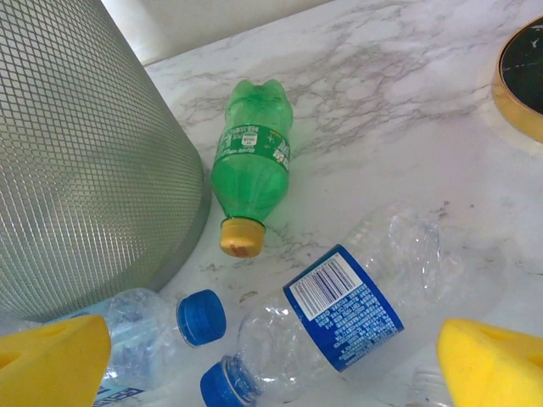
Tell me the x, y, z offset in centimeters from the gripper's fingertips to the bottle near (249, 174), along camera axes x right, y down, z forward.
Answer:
-1.6, -5.9, 14.7
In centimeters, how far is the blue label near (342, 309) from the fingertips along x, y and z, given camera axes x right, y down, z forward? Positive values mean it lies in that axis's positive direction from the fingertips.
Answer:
3.4, 1.5, 7.1
